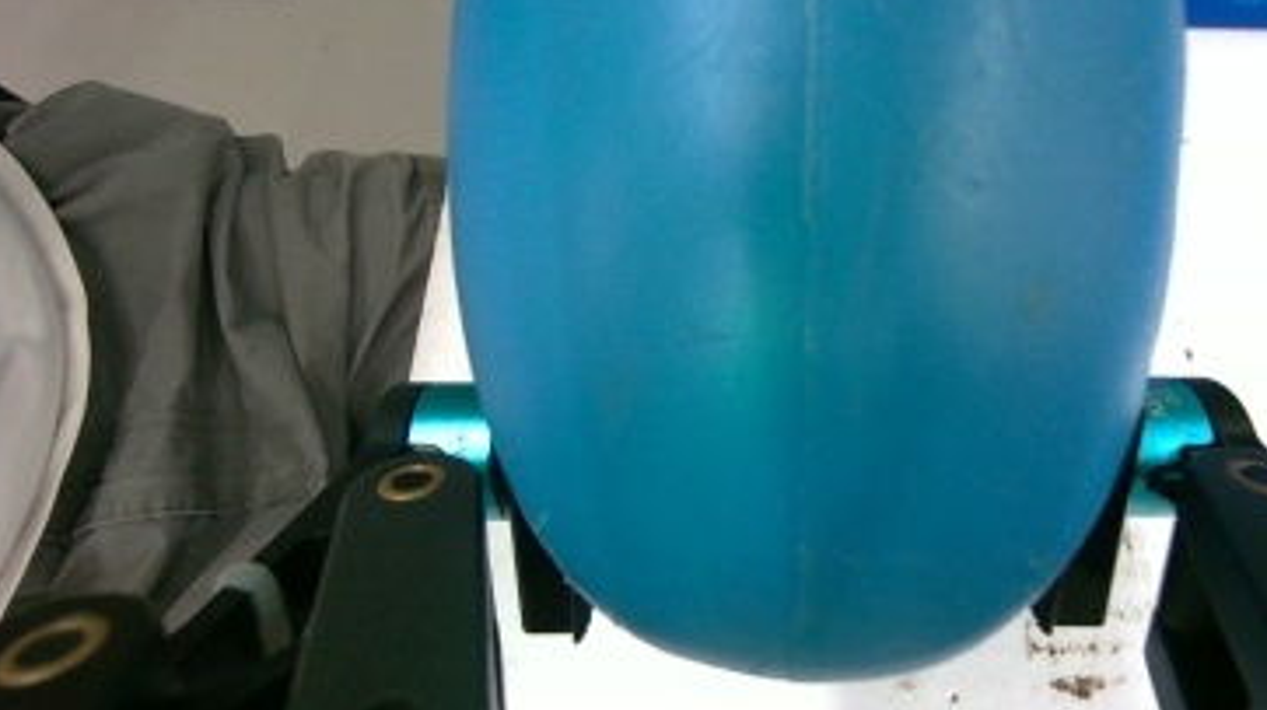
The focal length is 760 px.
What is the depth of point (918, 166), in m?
0.05
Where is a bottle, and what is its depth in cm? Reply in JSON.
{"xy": [817, 96], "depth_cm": 4.7}
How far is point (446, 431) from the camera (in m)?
0.07
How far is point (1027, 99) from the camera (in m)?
0.05
